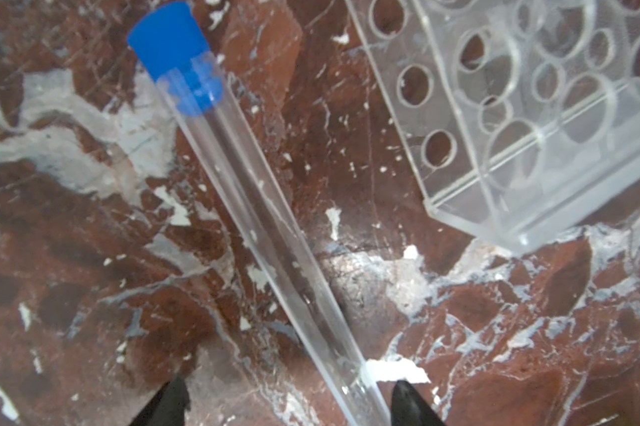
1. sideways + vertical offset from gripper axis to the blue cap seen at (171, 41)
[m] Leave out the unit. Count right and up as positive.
(-0.025, 0.085)
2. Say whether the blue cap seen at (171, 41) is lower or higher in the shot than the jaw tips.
higher
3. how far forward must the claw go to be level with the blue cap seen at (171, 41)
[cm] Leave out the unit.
2.1
